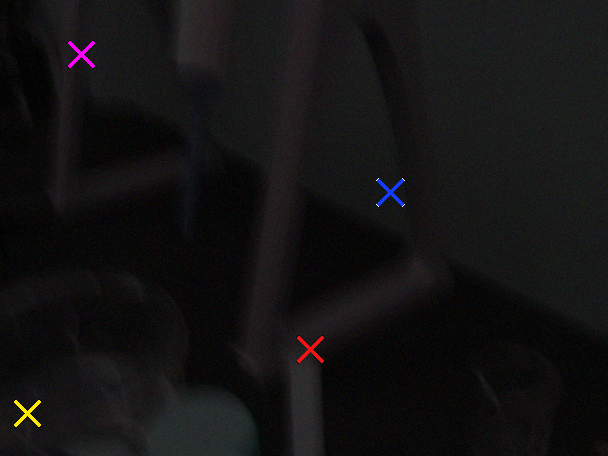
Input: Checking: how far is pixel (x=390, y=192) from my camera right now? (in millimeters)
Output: About 918 mm.
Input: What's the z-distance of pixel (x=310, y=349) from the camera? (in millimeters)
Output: About 422 mm.
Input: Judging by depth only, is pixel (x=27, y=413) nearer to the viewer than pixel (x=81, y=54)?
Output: Yes.
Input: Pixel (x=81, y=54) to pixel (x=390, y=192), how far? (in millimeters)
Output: About 469 mm.
